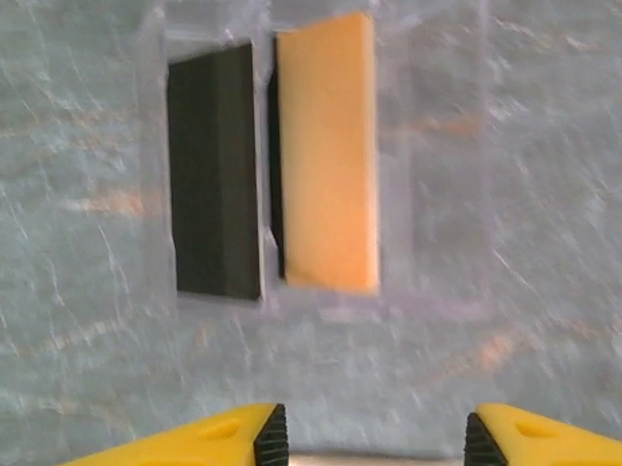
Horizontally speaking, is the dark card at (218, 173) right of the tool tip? no
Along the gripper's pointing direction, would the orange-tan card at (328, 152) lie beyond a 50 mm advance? yes
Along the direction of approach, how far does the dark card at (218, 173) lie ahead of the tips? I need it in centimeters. The dark card at (218, 173) is 9.8 cm ahead.
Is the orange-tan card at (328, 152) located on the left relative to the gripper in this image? yes
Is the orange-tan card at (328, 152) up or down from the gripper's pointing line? Move the gripper up.
